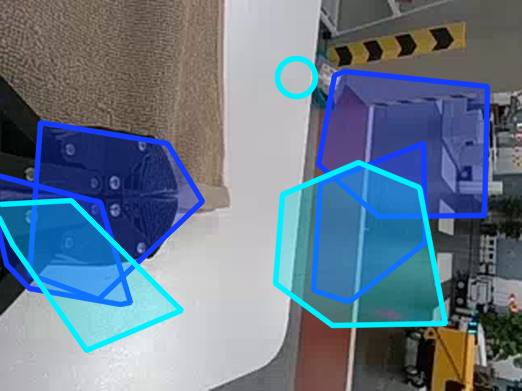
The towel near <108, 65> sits 23 centimetres from the camera.
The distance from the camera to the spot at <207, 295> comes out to 30 centimetres.
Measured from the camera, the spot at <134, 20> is 24 centimetres away.
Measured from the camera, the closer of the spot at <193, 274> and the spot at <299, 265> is the spot at <193, 274>.
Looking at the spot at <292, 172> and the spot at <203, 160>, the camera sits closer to the spot at <203, 160>.
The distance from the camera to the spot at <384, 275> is 337 centimetres.
